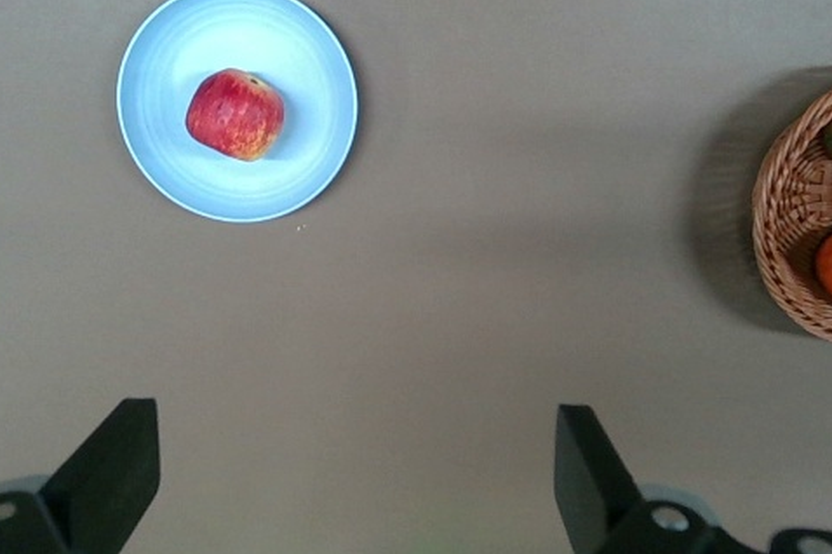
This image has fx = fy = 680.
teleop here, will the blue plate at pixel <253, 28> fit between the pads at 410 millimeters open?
yep
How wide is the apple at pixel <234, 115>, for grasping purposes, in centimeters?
7.0 centimeters
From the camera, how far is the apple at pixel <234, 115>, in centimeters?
51.2 centimeters
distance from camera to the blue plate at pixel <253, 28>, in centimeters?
56.1 centimeters
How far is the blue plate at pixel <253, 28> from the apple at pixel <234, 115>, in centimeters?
9.2 centimeters
